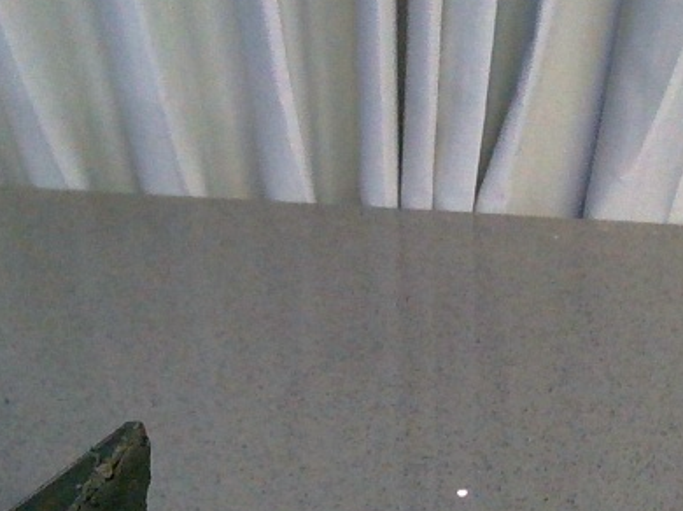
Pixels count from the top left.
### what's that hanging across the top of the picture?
a white curtain

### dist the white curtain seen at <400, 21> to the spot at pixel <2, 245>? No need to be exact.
42 centimetres

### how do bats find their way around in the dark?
many bats use echolocation, making calls and listening for the echoes.

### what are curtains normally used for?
blocking light and giving privacy

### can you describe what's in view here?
a smooth grey speckled surface fills most of the view, with pale fabric hanging in folds behind it. a dark, worn-looking pointed tip, probably part of the gripper, pokes in at the bottom left. there's also a tiny bright white spot on the surface near the bottom.

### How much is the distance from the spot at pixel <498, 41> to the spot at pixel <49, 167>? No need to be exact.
48 centimetres

